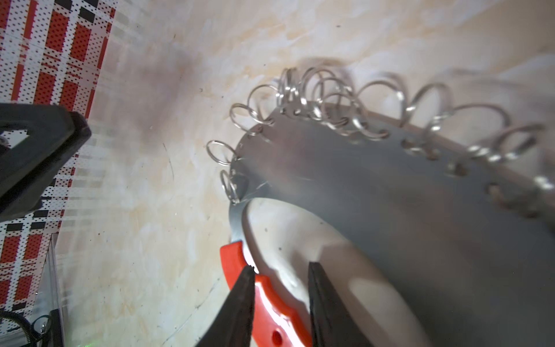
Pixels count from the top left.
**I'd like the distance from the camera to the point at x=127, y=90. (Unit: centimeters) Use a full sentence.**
From where the picture was taken, the point at x=127, y=90 is about 29.9 cm away.

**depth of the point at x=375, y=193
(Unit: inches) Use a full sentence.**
The point at x=375, y=193 appears at a camera distance of 3.3 in.

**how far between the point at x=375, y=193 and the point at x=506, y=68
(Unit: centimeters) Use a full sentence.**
Measured in 3D, the distance from the point at x=375, y=193 to the point at x=506, y=68 is 5.9 cm.

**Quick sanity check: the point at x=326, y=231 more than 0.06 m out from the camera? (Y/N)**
Y.

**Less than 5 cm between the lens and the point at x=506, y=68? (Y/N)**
N.

